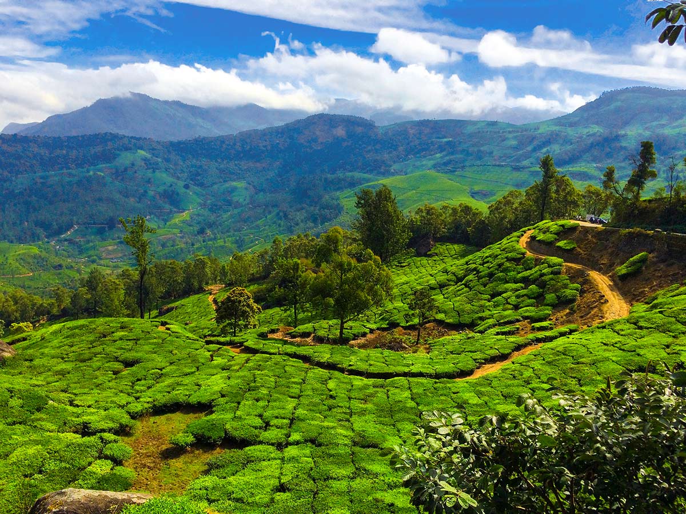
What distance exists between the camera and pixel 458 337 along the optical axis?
4688 cm

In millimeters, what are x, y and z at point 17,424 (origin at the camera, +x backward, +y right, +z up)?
(-21000, -18685, -9597)

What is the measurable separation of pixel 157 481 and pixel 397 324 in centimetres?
4110

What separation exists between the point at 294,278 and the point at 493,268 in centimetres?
3362

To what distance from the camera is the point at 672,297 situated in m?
37.3

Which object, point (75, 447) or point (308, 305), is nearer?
point (75, 447)

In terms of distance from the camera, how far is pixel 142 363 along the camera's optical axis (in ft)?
109

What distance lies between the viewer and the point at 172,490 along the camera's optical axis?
59.4 feet

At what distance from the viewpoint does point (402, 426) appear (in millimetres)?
23828

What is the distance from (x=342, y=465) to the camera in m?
19.5

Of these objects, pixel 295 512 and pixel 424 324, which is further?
pixel 424 324

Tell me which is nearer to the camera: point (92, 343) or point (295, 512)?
point (295, 512)

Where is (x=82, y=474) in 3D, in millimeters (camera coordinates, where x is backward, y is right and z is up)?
(-17547, -12515, -10459)

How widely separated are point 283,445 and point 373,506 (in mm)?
7293

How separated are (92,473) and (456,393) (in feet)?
77.3

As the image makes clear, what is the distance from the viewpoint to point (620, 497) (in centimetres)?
633

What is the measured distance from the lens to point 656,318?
3322 centimetres

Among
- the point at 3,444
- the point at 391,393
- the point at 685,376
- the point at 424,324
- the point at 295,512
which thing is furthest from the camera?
the point at 424,324

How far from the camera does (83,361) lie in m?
32.6

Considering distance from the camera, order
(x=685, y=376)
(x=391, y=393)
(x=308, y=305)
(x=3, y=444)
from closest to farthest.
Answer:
(x=685, y=376) → (x=3, y=444) → (x=391, y=393) → (x=308, y=305)

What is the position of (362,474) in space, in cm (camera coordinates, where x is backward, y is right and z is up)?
(-1877, 101, -1119)

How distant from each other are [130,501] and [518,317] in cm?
4540

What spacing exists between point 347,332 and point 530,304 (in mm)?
25130
